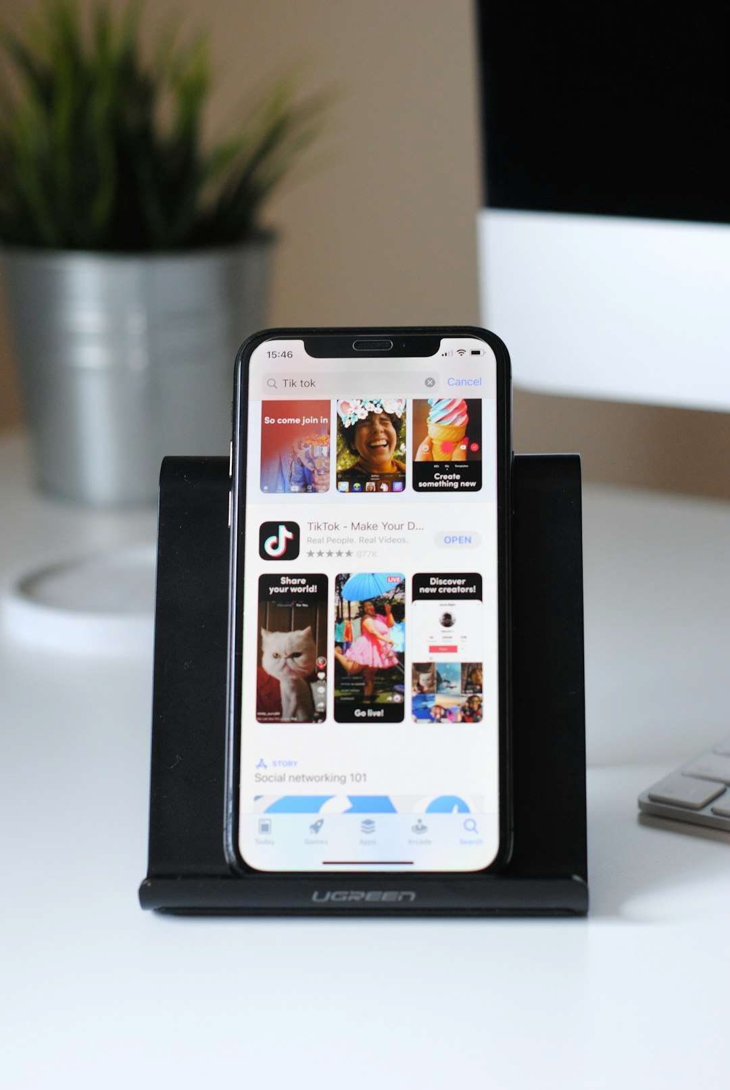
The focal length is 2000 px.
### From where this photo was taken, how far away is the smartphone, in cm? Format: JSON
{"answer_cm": 50.8}

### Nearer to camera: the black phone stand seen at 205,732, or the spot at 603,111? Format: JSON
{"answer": "black phone stand seen at 205,732"}

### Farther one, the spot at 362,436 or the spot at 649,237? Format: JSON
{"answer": "spot at 649,237"}

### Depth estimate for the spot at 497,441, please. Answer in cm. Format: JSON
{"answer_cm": 50.9}

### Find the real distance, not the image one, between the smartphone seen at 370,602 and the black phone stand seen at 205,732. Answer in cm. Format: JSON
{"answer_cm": 5.4}

